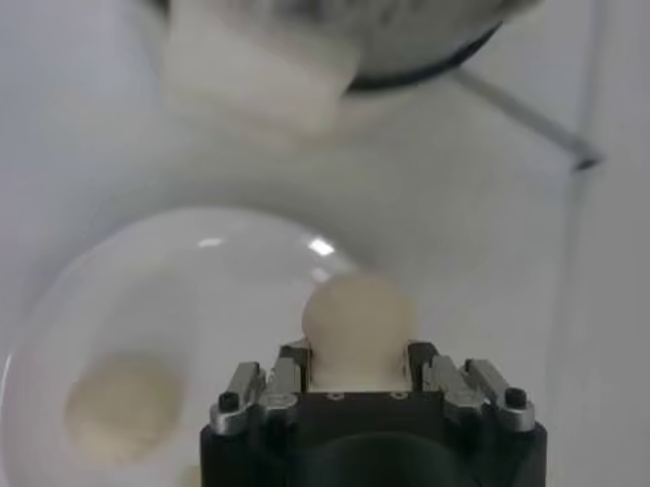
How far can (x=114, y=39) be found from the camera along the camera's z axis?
0.351m

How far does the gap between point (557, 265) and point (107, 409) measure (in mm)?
436

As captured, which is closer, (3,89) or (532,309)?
(3,89)

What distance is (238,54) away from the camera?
0.181 meters

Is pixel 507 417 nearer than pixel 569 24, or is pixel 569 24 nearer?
pixel 507 417

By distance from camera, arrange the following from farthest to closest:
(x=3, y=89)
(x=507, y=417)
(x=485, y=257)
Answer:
(x=485, y=257)
(x=3, y=89)
(x=507, y=417)

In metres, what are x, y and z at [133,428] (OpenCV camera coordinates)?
(-0.150, 0.145, 0.342)

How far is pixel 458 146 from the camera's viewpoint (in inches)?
16.48

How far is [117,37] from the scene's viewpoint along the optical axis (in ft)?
1.152

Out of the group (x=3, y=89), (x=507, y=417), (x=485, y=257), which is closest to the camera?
(x=507, y=417)

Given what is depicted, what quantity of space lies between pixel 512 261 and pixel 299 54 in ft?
1.084

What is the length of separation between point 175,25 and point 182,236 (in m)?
0.191

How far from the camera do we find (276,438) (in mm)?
143

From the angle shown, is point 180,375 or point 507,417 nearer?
point 507,417

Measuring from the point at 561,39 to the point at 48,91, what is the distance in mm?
484

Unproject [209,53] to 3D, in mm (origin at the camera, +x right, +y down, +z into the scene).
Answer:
(-47, -77, 180)

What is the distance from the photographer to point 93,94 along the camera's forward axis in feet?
1.137

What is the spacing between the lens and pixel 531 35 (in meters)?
0.442

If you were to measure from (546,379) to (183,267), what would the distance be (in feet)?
1.219

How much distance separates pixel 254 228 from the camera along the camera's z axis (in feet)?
1.142

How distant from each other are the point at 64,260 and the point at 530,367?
436 millimetres

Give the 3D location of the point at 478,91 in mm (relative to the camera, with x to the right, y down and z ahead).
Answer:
(151, -148, 425)

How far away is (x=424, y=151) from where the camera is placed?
410mm
